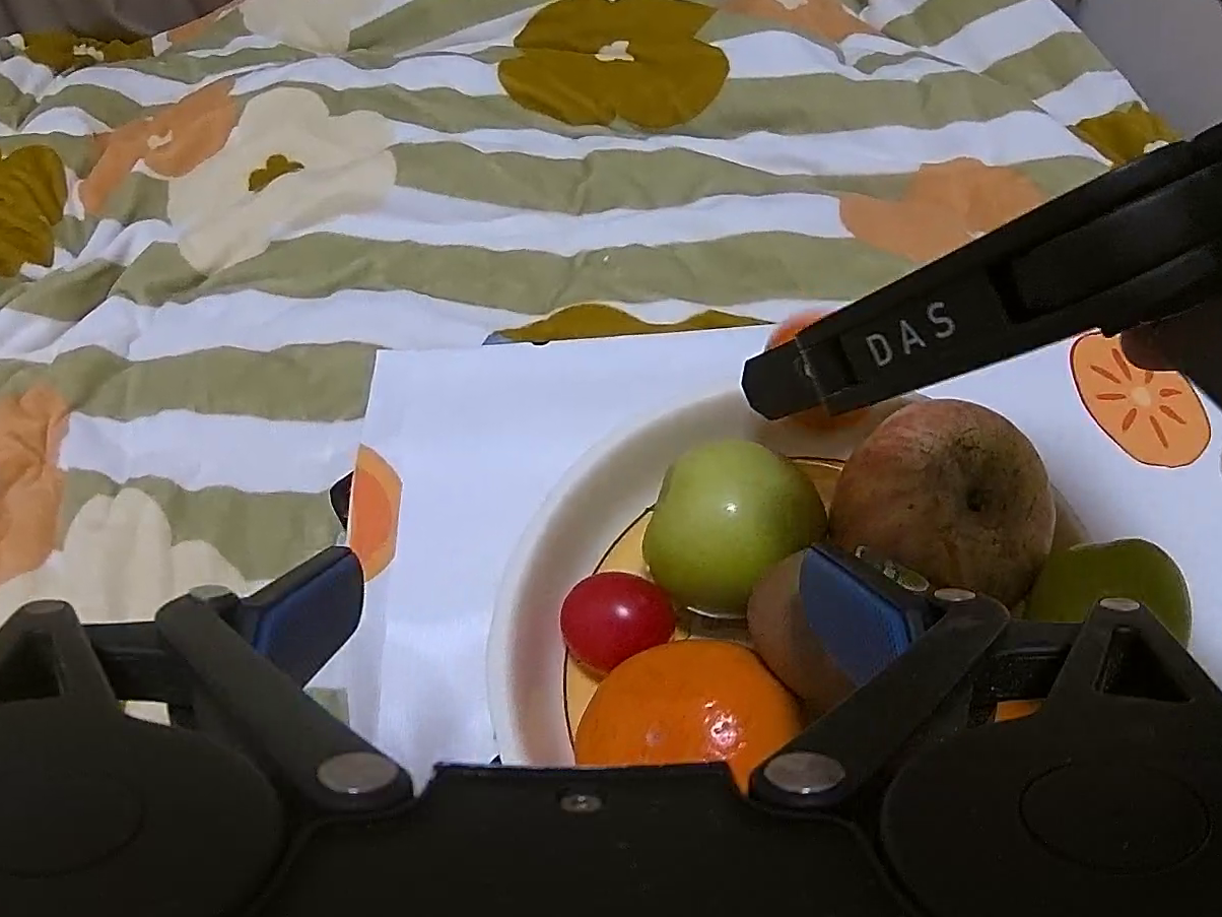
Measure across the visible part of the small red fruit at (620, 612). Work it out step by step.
Physical size ~ 3.3 cm
Edges: (563, 644), (663, 589)
Apparent size = sqrt((663 - 563)**2 + (644 - 589)**2) = 114 px
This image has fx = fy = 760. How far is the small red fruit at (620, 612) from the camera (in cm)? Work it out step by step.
Distance = focal length * physical size / apparent size = 760 * 3.3 / 114 = 22.0 cm
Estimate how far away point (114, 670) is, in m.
0.085
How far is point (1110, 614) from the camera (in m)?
0.083
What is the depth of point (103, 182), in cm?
73.3
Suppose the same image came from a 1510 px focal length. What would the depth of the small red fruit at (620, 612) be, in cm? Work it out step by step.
Distance = focal length * physical size / apparent size = 1510 * 3.3 / 114 = 43.7 cm
